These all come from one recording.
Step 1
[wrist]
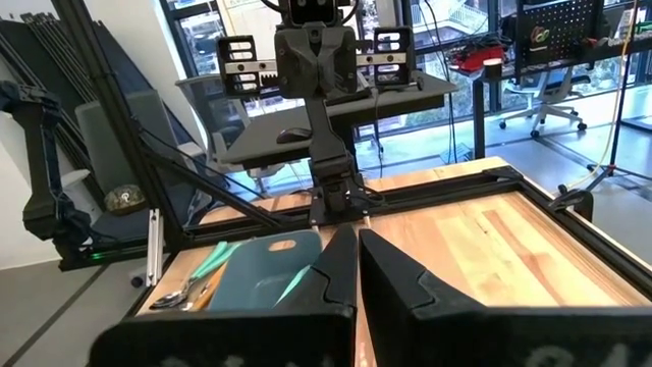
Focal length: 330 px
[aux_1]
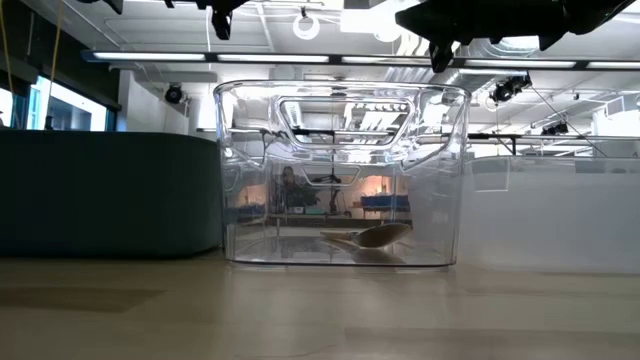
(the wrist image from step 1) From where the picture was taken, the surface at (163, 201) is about 2.2 ft away.
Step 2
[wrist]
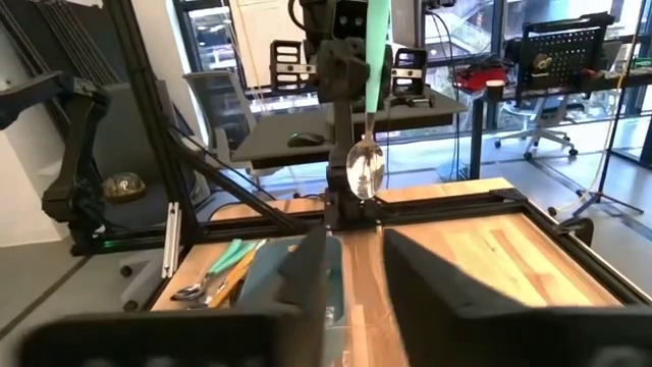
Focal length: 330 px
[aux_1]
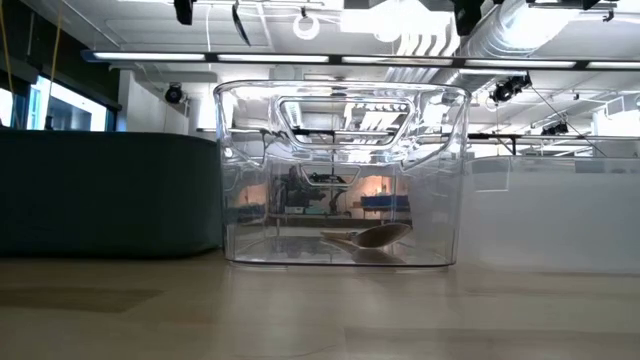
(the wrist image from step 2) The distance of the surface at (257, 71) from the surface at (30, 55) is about 5.5 ft.
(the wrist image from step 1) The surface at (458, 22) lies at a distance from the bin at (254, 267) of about 11.6 ft.
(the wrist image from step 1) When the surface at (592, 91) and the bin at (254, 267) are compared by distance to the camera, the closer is the bin at (254, 267).
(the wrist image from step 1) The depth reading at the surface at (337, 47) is 0.9 ft.
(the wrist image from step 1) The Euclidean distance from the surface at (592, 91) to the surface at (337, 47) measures 13.3 ft.
